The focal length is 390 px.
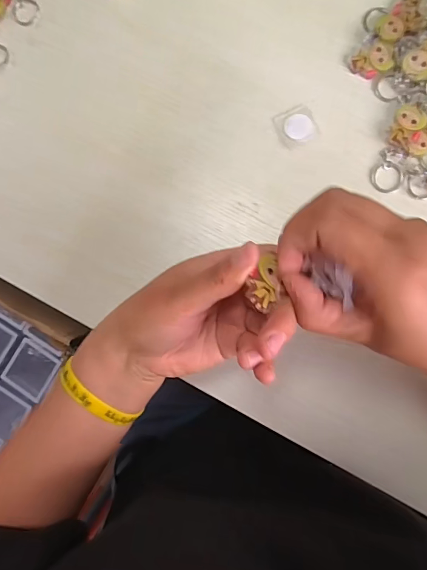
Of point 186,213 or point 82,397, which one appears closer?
point 82,397

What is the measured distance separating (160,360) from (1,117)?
281 millimetres

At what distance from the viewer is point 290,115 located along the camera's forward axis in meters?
0.34

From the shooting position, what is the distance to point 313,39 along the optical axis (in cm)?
34.2

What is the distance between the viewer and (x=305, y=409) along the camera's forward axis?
0.32 metres

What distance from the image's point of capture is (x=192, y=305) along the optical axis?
22.4 cm

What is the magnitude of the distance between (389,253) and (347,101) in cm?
20.9

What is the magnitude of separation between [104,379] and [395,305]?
19.2 centimetres

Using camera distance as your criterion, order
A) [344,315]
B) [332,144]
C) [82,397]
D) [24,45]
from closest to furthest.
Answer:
[344,315], [82,397], [332,144], [24,45]

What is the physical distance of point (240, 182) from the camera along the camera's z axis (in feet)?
1.11

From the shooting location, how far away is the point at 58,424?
299 mm

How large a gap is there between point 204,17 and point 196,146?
0.12 meters

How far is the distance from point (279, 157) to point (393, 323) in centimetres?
19.7

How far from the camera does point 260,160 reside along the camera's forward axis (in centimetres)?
33.6

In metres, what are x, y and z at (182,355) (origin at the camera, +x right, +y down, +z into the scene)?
(-0.020, 0.046, 0.259)

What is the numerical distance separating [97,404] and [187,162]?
21.1 cm

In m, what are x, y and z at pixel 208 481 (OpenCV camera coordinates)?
(-0.004, 0.155, 0.310)

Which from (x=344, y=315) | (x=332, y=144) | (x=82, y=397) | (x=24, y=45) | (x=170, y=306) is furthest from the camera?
(x=24, y=45)

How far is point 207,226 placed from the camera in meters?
0.34

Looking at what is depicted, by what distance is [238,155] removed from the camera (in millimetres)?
339

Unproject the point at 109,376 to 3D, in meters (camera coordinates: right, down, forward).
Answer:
(-0.071, 0.063, 0.269)

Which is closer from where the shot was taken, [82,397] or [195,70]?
[82,397]

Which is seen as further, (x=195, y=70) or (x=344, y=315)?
(x=195, y=70)
